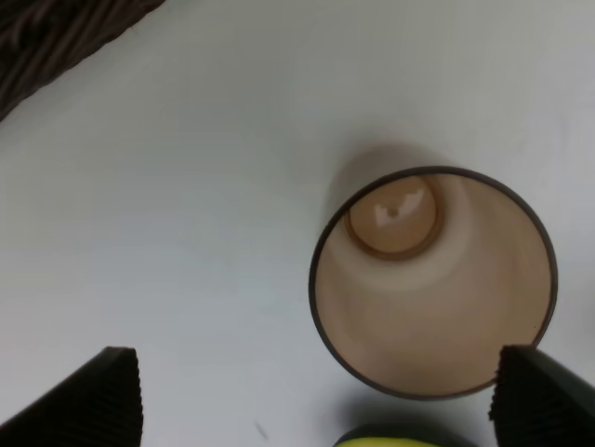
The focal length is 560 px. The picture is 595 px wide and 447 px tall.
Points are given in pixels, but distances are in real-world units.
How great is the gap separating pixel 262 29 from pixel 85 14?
0.103 metres

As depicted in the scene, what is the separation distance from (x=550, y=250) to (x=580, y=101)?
66mm

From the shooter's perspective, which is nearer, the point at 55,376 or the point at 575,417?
the point at 575,417

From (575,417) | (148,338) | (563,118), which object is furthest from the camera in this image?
(148,338)

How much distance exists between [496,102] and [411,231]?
0.216 ft

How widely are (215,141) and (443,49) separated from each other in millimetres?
106

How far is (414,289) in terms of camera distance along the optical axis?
0.259 meters

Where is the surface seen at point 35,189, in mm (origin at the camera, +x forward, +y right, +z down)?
(262, -120, -14)

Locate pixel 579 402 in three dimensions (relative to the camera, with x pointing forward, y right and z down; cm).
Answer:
(8.8, 4.4, 2.8)

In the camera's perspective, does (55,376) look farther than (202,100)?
Yes

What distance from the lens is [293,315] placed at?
0.272m

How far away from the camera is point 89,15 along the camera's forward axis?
0.153m

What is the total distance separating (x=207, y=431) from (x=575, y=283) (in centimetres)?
19.2

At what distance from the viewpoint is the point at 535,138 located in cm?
24.6

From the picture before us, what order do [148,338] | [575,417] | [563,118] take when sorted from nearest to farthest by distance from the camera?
[575,417] → [563,118] → [148,338]

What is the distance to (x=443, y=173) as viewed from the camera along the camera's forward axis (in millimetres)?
249

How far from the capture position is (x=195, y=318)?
274 millimetres

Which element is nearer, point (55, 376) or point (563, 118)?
point (563, 118)

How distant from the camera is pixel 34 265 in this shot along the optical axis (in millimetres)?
271

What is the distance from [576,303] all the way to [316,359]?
124mm

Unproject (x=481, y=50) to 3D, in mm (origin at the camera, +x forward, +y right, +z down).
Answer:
(239, 77, -71)

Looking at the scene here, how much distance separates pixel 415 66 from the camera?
0.792 ft

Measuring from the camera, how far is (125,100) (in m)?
0.251
